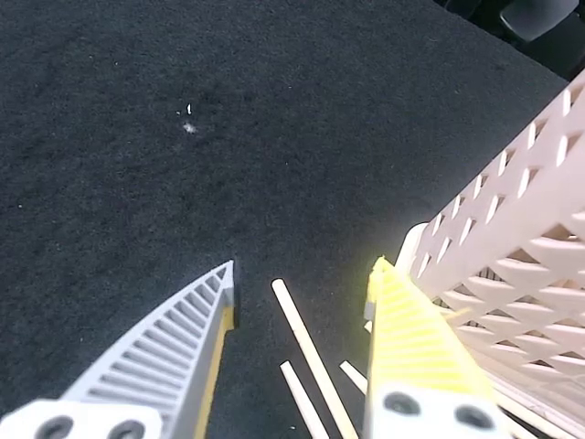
* **lens-to-spot at x=484, y=405 distance:** 7.7 centimetres
* **distance camera to the spot at x=303, y=252:** 20.9 centimetres
* **camera distance the spot at x=475, y=221 minus the spot at x=538, y=207:** 3.4 centimetres
* **the spot at x=156, y=93 depth:** 23.7 centimetres
* **distance from the spot at x=475, y=221 to the spot at x=156, y=93:** 18.0 centimetres
* **deeper of the spot at x=15, y=265 and the spot at x=191, y=125:** The spot at x=191, y=125
* **est. distance the spot at x=538, y=207 to the spot at x=15, y=265:** 19.2 centimetres
